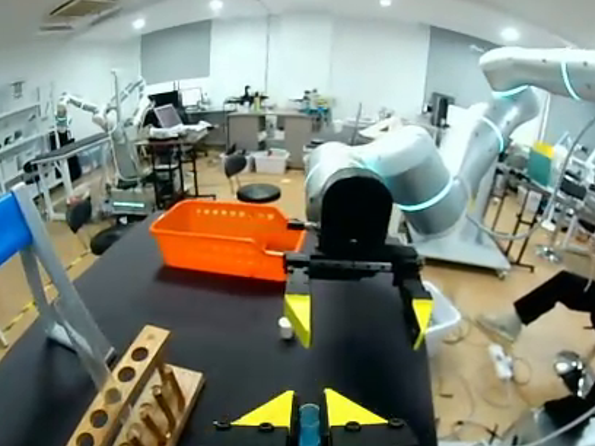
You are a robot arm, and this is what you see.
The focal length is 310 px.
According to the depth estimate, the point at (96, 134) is 306cm from the camera.
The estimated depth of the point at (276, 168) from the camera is 374cm.
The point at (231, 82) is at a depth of 507cm.
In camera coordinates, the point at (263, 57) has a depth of 483cm.
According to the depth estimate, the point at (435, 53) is 428cm from the camera.
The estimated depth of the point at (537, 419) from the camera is 62cm.
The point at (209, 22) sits 465cm from the camera.
